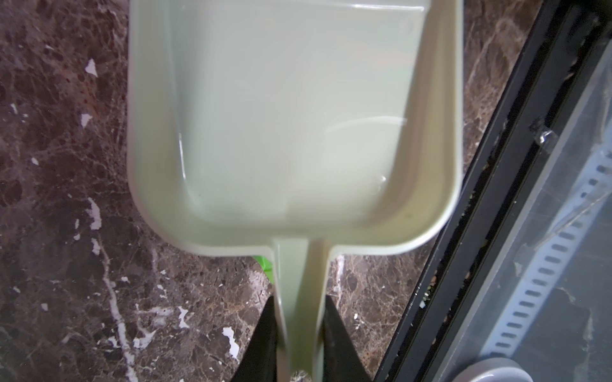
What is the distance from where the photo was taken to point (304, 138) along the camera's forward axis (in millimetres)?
92

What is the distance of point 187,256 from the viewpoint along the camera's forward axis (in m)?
0.156

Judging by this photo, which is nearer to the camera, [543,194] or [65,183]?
[65,183]

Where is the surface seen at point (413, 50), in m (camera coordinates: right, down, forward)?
(0.048, -0.053, 0.091)

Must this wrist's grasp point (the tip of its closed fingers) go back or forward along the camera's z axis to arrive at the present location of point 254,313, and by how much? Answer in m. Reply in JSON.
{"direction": "forward", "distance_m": 0.079}

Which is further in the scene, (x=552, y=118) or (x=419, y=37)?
(x=552, y=118)

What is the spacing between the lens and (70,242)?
0.146 metres

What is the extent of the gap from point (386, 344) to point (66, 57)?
0.303 metres

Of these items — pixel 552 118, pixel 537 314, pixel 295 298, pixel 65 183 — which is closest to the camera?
pixel 295 298

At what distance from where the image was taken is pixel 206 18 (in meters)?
0.089

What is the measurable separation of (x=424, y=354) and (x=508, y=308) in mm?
85

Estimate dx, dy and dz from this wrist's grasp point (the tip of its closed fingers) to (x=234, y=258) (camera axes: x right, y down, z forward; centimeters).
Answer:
(-4.8, 0.1, 6.6)

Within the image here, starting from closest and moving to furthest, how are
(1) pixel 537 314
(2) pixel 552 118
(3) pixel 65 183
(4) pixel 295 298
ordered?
(4) pixel 295 298 → (3) pixel 65 183 → (2) pixel 552 118 → (1) pixel 537 314

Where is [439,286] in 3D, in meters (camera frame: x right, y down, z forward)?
(0.121, 0.083, 0.185)

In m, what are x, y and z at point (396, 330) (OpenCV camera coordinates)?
(0.088, 0.124, 0.195)

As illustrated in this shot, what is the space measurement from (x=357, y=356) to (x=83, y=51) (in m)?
0.192

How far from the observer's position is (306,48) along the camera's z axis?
8.9 cm

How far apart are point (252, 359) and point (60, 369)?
222 mm

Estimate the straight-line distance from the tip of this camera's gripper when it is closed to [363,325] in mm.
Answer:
127

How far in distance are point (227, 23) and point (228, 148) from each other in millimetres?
48

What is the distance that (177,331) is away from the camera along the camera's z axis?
171mm

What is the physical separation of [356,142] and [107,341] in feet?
0.757

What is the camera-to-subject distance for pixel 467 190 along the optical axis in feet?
0.546

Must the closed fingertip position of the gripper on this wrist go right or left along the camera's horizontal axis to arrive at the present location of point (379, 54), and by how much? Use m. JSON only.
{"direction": "right", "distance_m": 0.034}

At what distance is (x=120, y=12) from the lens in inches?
4.69

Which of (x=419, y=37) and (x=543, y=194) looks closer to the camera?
(x=419, y=37)

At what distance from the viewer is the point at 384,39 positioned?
0.090 m
